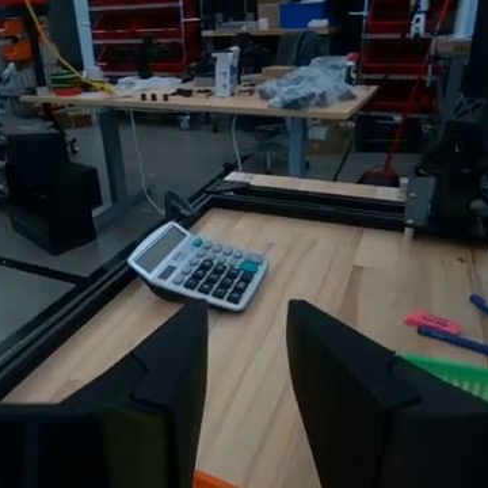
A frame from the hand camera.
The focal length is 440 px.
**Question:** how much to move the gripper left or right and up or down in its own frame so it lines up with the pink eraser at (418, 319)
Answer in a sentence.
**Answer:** To line the gripper up with the pink eraser at (418, 319) in its own frame, it should move 19.6 centimeters right and 16.5 centimeters down.

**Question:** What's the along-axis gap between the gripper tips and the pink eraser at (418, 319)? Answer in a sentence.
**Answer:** Along the gripper's pointing direction, the pink eraser at (418, 319) lies ahead of the fingertips by 29.8 centimeters.

